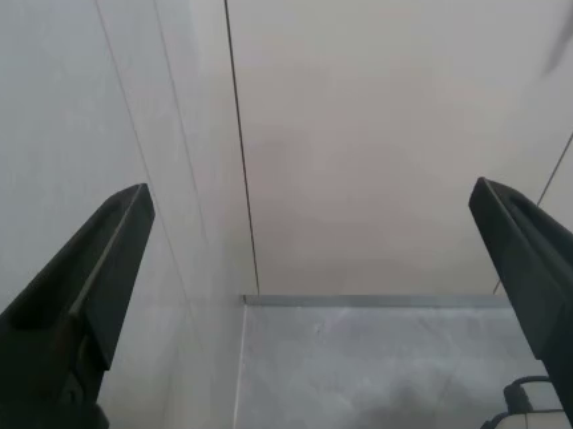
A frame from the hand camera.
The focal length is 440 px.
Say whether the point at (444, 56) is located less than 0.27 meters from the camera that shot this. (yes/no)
no
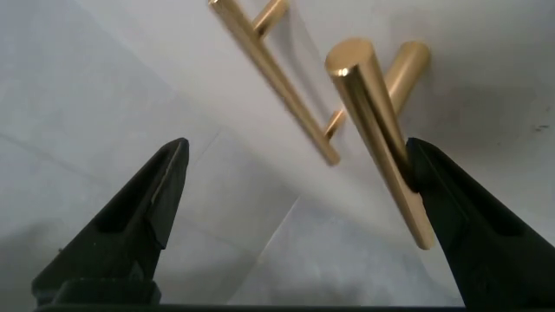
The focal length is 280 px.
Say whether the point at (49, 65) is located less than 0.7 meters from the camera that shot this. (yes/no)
yes
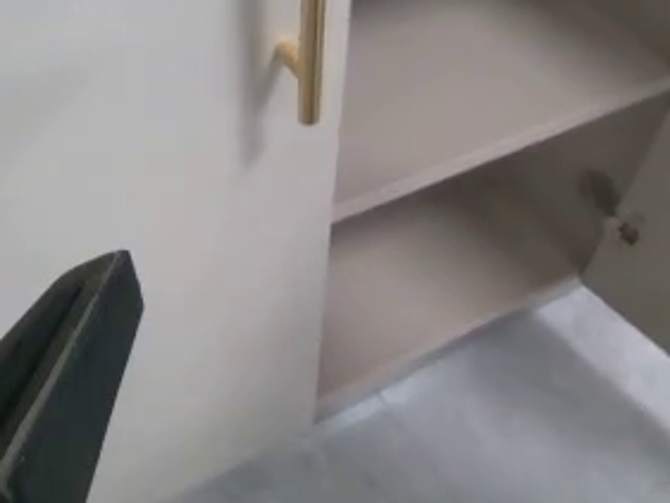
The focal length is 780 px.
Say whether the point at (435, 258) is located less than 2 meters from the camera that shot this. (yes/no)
yes
